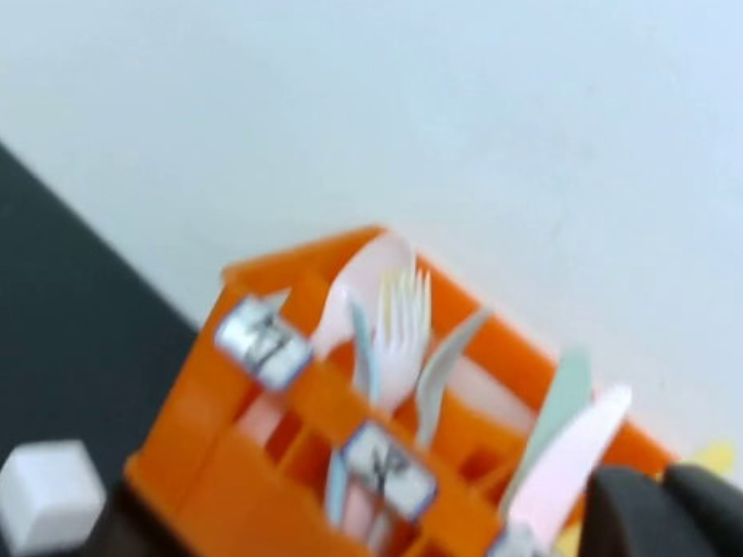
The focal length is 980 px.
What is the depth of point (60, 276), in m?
0.587
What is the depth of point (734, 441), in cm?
43.9
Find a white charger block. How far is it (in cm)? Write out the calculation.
Location: (47, 494)
Opposite edges: (39, 443), (57, 552)
Size in pixels = √((57 − 39)² + (552 − 443)²) = 110 px
True size ≈ 4.7 cm
Depth = focal length × true size / size in pixels = 980 × 4.7 / 110 = 41.9 cm
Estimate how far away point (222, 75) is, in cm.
56.0
